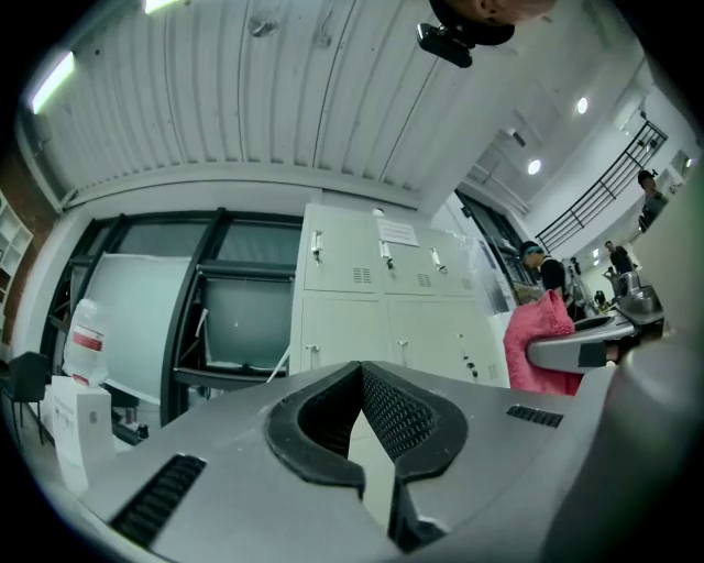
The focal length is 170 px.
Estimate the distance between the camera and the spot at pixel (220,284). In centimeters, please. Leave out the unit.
118.2

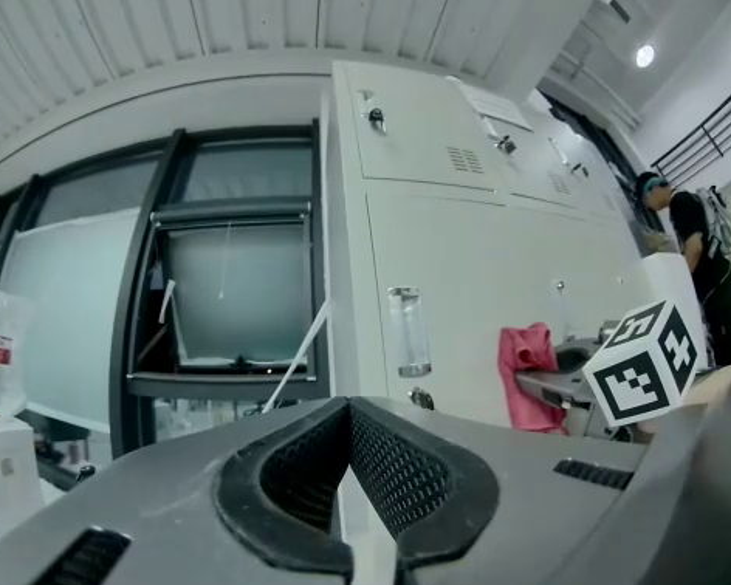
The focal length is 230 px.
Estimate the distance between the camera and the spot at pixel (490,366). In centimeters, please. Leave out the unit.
28.9

